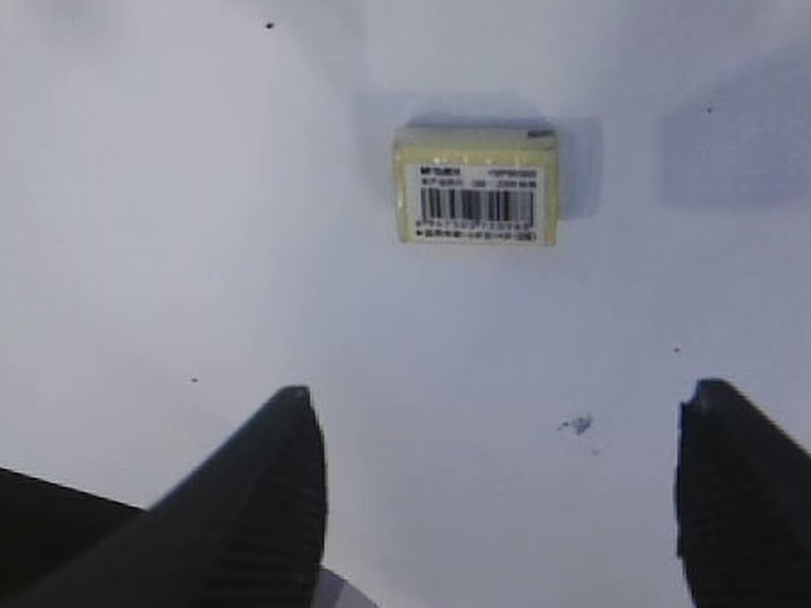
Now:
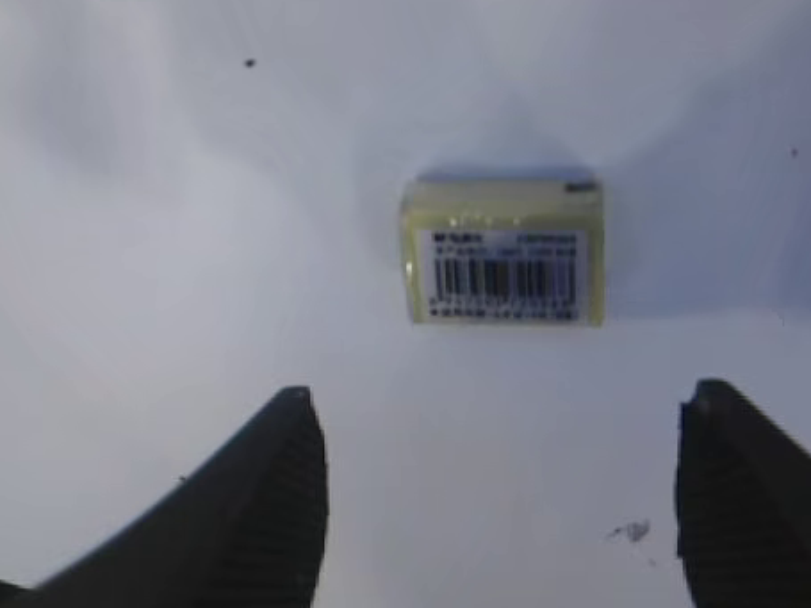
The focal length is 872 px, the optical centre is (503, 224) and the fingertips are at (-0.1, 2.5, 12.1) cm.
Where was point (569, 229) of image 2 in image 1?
[530, 166]
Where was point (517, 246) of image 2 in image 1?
[488, 179]
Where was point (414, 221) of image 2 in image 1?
[405, 158]
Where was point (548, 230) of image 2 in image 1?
[513, 167]
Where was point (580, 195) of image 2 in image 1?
[539, 140]
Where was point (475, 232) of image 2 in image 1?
[454, 167]
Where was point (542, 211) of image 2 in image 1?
[509, 152]
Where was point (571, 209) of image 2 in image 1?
[532, 151]
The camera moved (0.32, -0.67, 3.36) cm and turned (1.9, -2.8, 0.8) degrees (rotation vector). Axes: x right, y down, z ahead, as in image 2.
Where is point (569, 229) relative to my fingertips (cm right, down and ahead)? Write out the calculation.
Same point in image 1: (530, 166)
Lens distortion: small
Corrected for the turn = (530, 166) rotated by (-1.9, 2.8, -0.8) degrees = (572, 194)
Shift in y = 194 - 229 = -35 px
Pixels from centre = 194 - 224 = -30 px
Depth = (focal length * move down - pixels from centre * move ahead) / shift = (872 * (-0.67) - (-30) * 3.36) / (-35) = (-584.24 - (-100.8)) / (-35) = -483.44 / (-35) = 13.8 cm
Right of the camera = (x - centre x) * depth / focal length = (569 - 503) * 13.8 / 872 = 1.0 cm
Down from the camera = (y - centre y) * depth / focal length = (229 - 224) * 13.8 / 872 = 0.1 cm
Offset = (right, down, depth) - fingertips = (1.0, 0.1, 13.8) - (-0.1, 2.5, 12.1) = (1.1, -2.4, 1.7) cm
If I closed now, would that point be between the fingertips? no
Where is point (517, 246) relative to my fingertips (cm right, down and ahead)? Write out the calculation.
Same point in image 1: (488, 179)
Lens distortion: small
Corrected for the turn = (488, 179) rotated by (-1.9, 2.8, -0.8) degrees = (530, 208)
Shift in y = 208 - 246 = -38 px
Pixels from centre = 208 - 224 = -16 px
Depth = (focal length * move down - pixels from centre * move ahead) / shift = (872 * (-0.67) - (-16) * 3.36) / (-38) = (-584.24 - (-53.76)) / (-38) = -530.48 / (-38) = 14.0 cm
Right of the camera = (x - centre x) * depth / focal length = (517 - 503) * 14.0 / 872 = 0.2 cm
Down from the camera = (y - centre y) * depth / focal length = (246 - 224) * 14.0 / 872 = 0.4 cm
Offset = (right, down, depth) - fingertips = (0.2, 0.4, 14.0) - (-0.1, 2.5, 12.1) = (0.3, -2.1, 1.9) cm
If I closed now, would that point be between the fingertips? no
